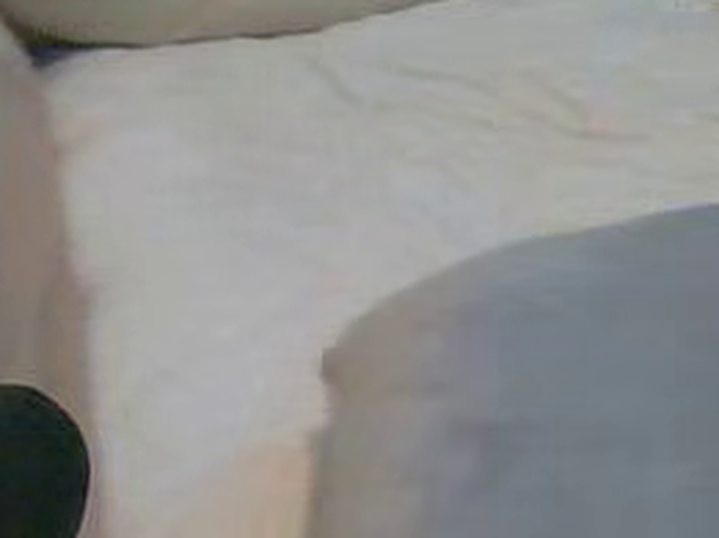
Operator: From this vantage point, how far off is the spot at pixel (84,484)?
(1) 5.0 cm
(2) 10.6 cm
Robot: (2)
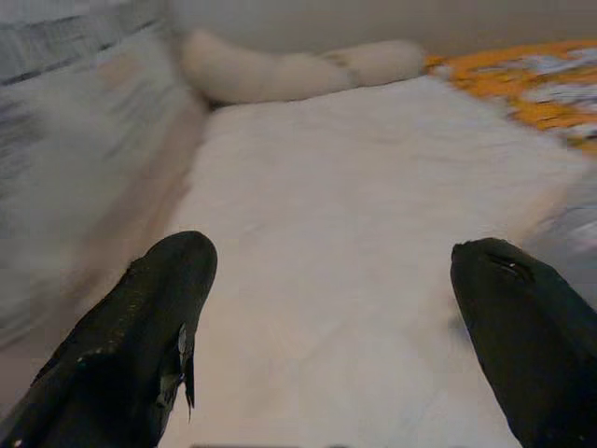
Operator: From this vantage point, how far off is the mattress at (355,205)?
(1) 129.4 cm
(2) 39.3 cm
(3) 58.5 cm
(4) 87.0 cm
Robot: (3)
